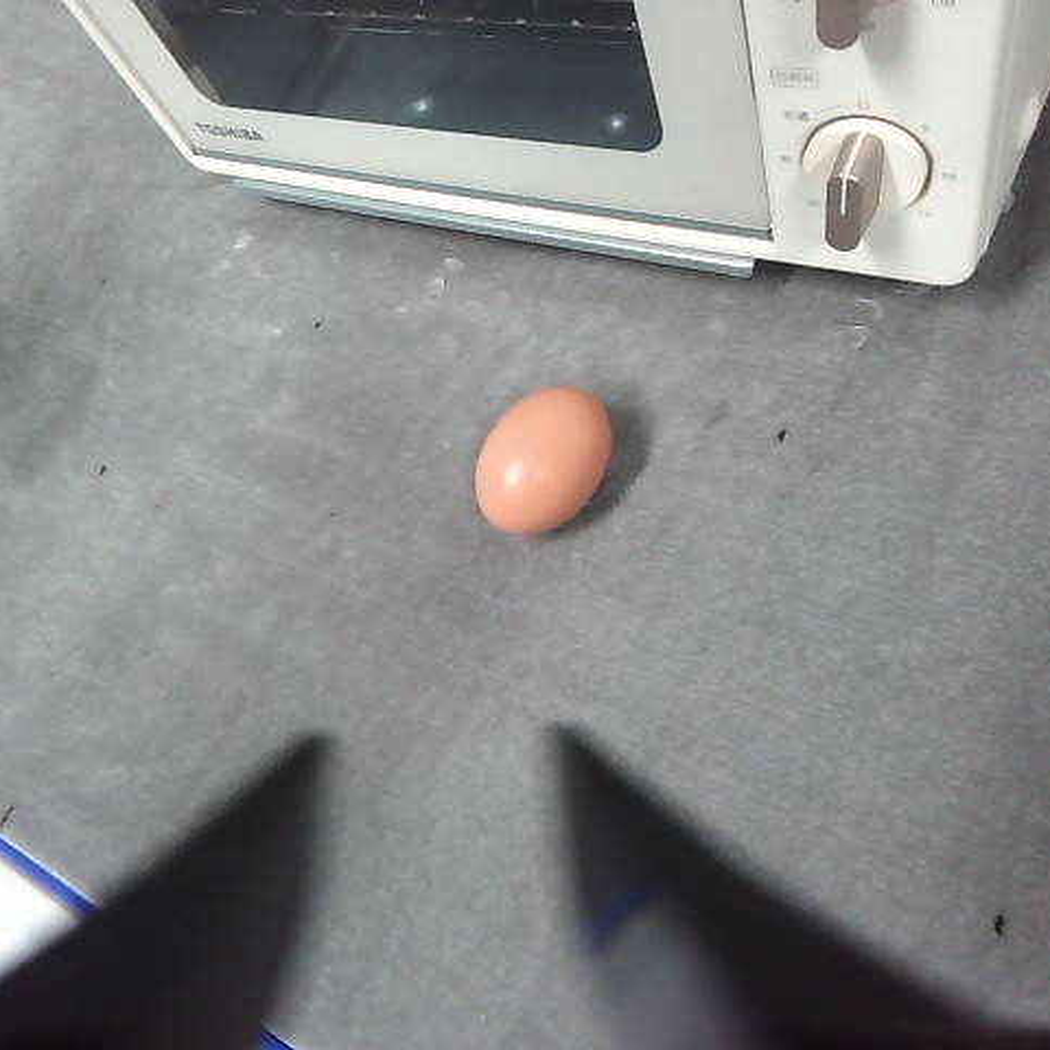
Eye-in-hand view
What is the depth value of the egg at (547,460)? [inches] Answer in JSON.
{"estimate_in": 13.3}

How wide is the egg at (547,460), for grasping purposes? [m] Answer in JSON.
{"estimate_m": 0.042}

